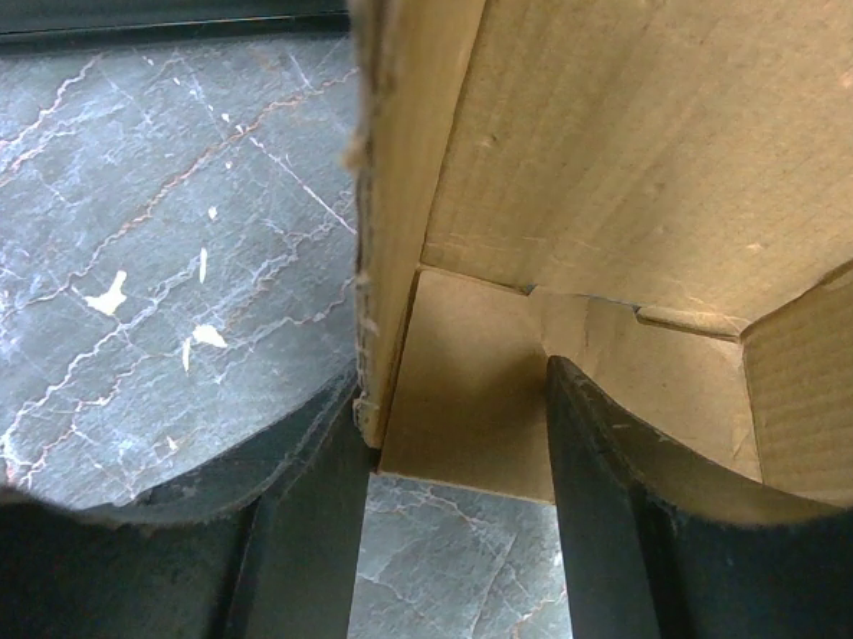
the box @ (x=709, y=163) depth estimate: 10.0 centimetres
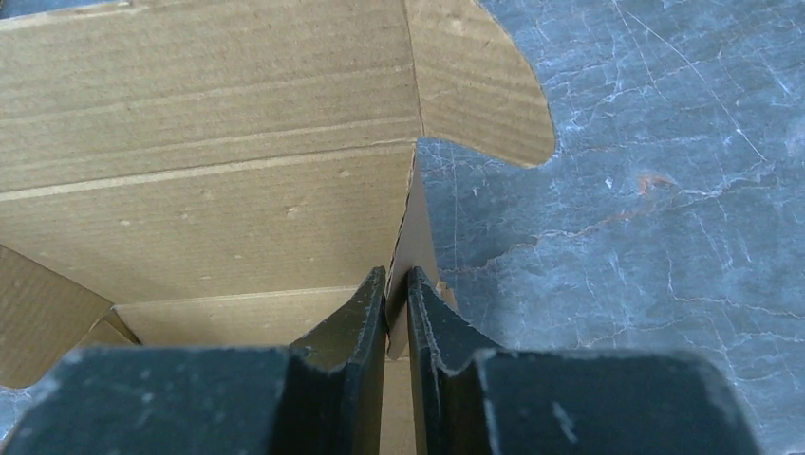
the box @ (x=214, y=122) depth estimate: 11.2 centimetres
